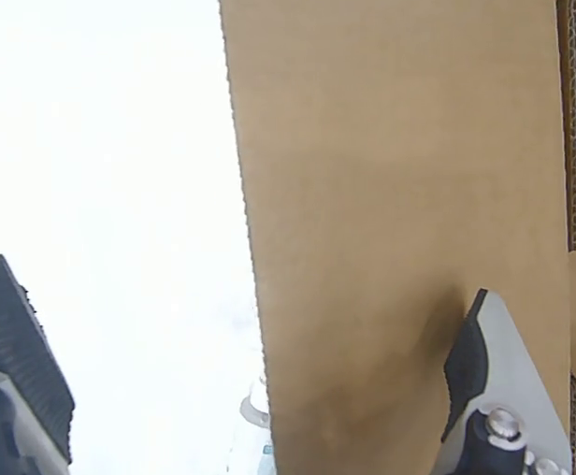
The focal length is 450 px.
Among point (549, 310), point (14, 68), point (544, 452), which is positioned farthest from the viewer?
point (14, 68)

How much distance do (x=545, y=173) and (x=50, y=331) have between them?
0.351 meters

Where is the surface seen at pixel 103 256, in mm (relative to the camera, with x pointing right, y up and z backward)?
(-143, -14, -334)

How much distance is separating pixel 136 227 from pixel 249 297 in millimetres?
101

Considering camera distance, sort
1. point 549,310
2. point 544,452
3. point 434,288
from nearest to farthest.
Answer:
point 544,452
point 434,288
point 549,310

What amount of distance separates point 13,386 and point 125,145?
0.273 m

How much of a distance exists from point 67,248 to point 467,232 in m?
0.300

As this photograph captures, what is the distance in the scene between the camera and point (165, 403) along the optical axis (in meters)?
0.344

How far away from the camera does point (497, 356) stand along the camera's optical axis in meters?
0.101

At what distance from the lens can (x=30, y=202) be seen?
333 mm

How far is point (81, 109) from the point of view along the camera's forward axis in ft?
1.059

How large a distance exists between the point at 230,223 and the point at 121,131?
4.16 inches

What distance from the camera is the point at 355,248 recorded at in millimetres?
117

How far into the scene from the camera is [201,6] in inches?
12.25

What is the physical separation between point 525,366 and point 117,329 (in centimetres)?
30.8

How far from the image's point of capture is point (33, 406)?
0.081 m

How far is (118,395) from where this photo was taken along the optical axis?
34.5 cm

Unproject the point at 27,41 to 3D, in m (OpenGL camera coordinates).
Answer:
(-0.194, 0.147, -0.320)

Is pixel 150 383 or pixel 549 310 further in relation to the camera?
pixel 150 383

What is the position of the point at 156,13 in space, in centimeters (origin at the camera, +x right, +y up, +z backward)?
(-9.2, 15.8, -31.3)

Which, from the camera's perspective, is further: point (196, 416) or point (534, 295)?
point (196, 416)

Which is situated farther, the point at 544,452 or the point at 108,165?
the point at 108,165

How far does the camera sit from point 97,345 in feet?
1.123
